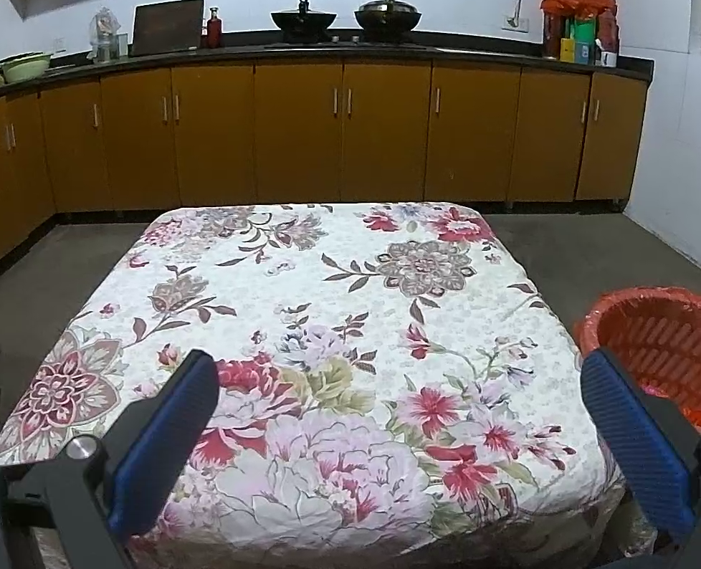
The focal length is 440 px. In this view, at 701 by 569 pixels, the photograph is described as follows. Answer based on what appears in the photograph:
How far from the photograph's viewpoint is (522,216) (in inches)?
80.34

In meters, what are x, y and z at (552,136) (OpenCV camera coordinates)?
(0.954, -0.693, 1.848)

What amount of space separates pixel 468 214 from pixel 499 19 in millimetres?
1987

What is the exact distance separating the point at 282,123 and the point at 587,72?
145.1 cm

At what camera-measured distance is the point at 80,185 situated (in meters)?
1.85

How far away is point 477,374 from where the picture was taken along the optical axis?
382 millimetres

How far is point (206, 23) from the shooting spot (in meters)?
1.99

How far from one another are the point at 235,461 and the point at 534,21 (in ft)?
8.62

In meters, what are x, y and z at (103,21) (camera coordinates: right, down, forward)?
(-1.359, -1.311, 1.742)

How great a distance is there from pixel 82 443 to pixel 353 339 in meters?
0.37

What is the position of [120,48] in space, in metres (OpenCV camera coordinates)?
(-1.294, -1.211, 1.891)

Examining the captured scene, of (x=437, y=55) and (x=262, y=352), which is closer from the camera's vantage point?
(x=262, y=352)

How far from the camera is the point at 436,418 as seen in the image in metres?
0.34

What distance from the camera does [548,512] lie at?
27.2 cm

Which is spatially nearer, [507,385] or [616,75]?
[507,385]

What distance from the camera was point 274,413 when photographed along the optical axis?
1.140 feet

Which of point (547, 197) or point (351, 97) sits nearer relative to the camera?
point (351, 97)

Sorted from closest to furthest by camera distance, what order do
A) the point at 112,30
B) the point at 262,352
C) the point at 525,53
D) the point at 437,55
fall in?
the point at 262,352 → the point at 437,55 → the point at 112,30 → the point at 525,53

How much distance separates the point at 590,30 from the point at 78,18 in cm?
297.6

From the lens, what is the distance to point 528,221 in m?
1.98

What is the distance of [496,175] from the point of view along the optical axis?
1.94 m

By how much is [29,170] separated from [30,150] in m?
0.09

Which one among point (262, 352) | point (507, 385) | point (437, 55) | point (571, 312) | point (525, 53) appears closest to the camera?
point (507, 385)
